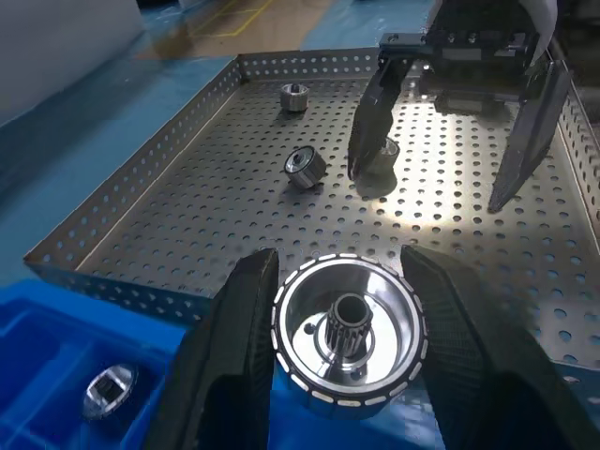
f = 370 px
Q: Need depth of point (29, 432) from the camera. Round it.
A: 0.18 meters
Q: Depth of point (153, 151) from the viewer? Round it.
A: 0.39 meters
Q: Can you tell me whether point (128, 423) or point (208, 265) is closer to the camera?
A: point (128, 423)
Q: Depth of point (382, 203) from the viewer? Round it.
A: 0.31 meters
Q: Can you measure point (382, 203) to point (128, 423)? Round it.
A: 0.23 meters
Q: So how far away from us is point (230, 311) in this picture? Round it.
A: 0.07 meters
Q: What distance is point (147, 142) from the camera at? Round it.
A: 0.38 meters
